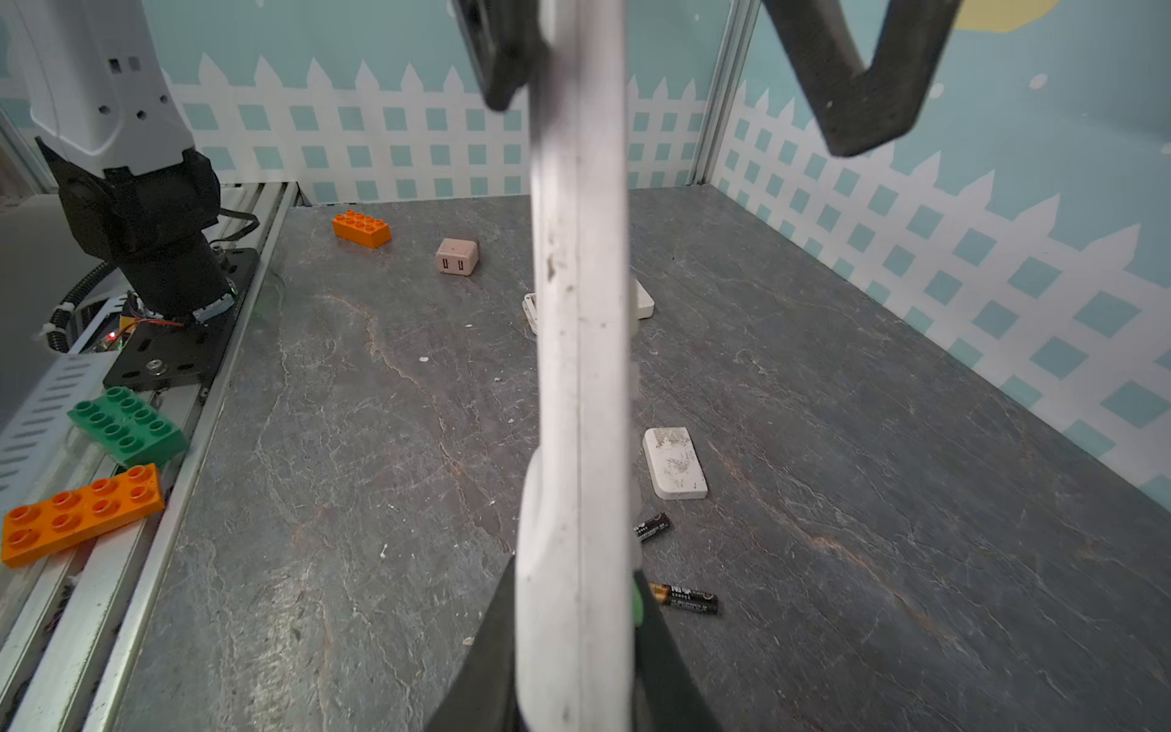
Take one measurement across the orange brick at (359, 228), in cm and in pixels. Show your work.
Real span ~ 7.2 cm
Edges: (334, 219), (390, 240)
Span in the image = sqrt((390 - 334)**2 + (240 - 219)**2) = 60 px
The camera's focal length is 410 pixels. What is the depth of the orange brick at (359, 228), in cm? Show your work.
Depth = focal length * real span / span in the image = 410 * 7.2 / 60 = 49.2 cm
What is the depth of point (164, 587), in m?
0.231
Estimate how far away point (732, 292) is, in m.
0.512
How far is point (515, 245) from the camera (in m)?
0.548
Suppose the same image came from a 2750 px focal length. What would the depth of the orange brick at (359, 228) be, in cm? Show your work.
Depth = focal length * real span / span in the image = 2750 * 7.2 / 60 = 330.0 cm
